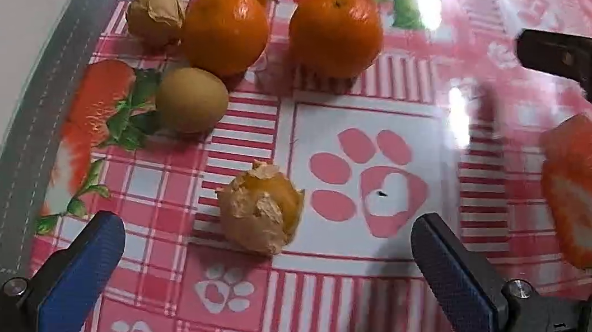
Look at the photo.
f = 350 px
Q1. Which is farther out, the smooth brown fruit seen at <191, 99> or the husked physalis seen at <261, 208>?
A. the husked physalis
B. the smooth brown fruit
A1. B

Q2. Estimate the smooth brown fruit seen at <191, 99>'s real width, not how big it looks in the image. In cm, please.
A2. 2.7 centimetres.

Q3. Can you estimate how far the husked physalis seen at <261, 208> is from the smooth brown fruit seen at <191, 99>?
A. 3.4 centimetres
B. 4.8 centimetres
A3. B

